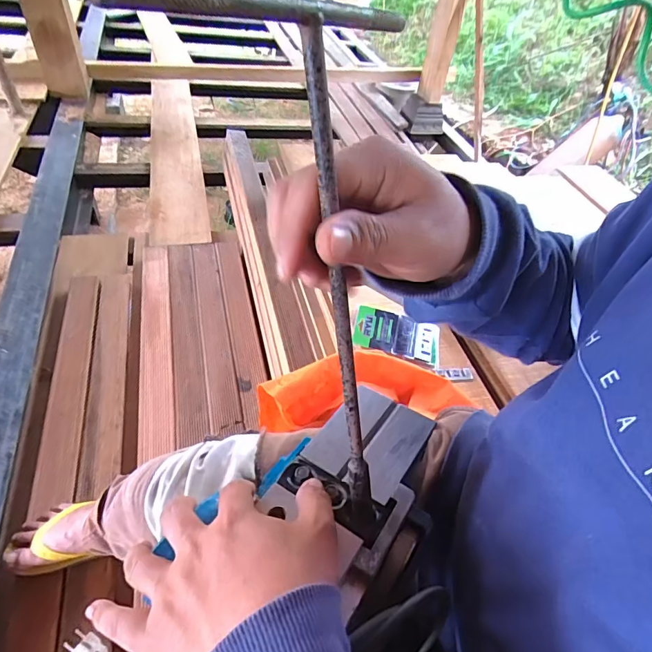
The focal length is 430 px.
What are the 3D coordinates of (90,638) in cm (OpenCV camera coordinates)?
(-34.4, 45.6, 63.4)

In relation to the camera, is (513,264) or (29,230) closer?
(513,264)

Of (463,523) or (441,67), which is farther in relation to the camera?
(441,67)

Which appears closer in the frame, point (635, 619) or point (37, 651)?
point (635, 619)

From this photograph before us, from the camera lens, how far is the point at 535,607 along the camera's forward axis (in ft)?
0.803

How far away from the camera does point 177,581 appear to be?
0.235 m

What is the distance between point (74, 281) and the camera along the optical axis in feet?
3.965

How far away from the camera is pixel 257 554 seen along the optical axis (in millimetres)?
225

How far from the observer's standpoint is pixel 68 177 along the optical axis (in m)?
1.503

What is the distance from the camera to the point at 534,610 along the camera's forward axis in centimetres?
24.4

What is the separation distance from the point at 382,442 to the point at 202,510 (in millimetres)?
142

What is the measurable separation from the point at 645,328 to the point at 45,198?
62.95 inches

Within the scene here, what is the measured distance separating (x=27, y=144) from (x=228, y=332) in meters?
1.232

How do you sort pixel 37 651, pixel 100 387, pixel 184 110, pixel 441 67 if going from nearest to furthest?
pixel 37 651 < pixel 100 387 < pixel 184 110 < pixel 441 67

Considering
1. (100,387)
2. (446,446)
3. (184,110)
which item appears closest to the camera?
(446,446)

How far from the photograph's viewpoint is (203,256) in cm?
131.6

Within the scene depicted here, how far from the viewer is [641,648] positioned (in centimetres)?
18.6

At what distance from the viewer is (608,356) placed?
0.780ft

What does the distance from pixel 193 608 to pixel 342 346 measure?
0.153 m

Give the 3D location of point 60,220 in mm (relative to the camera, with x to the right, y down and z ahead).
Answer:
(-819, -325, 1340)

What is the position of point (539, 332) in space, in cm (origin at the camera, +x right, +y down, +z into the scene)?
(16.9, 0.5, 33.9)

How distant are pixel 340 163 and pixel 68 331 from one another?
112.7 centimetres

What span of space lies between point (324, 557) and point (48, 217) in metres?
1.447
